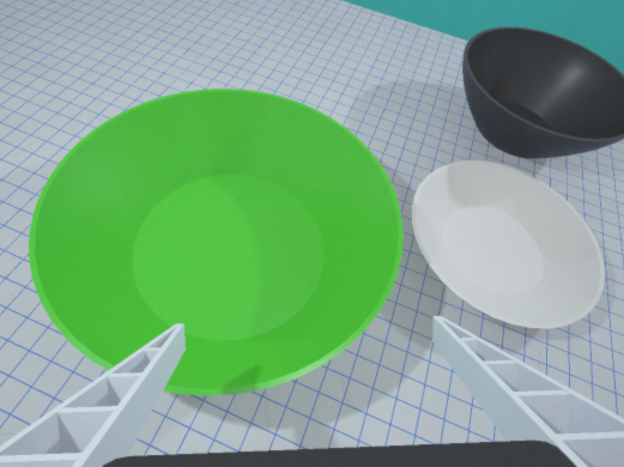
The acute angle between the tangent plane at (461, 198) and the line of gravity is 60°.
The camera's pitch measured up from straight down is 33°.
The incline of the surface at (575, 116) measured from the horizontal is 53°.
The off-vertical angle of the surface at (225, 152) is 38°.
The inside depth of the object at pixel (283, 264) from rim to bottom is 5.1 cm.
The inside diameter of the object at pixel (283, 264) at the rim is 20.4 cm.
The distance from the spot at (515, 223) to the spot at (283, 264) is 19.5 cm.
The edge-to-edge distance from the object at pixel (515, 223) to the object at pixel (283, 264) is 3.8 cm.
